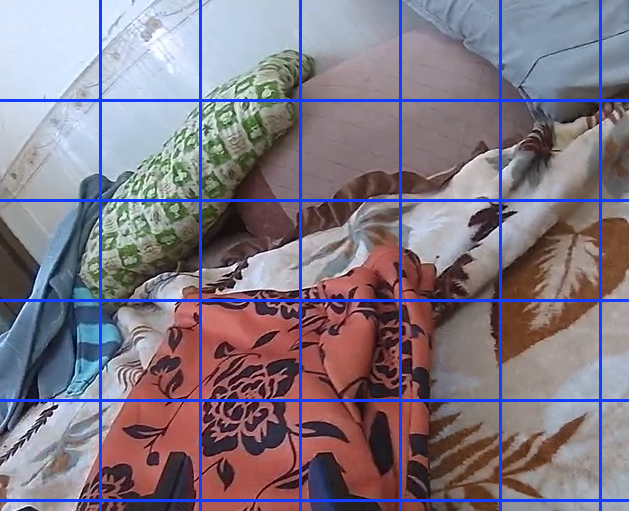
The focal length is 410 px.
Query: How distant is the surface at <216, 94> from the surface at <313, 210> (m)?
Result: 0.316 m.
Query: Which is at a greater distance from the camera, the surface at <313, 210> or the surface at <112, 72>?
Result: The surface at <112, 72>.
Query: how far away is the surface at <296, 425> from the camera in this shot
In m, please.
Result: 0.180 m.
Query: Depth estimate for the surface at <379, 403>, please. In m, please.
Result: 0.190 m.
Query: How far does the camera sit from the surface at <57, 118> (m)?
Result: 1.017 m.
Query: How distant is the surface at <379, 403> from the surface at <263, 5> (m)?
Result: 0.924 m.
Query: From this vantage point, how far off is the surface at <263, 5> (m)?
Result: 0.821 m.
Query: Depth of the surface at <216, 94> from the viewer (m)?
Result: 0.676 m.
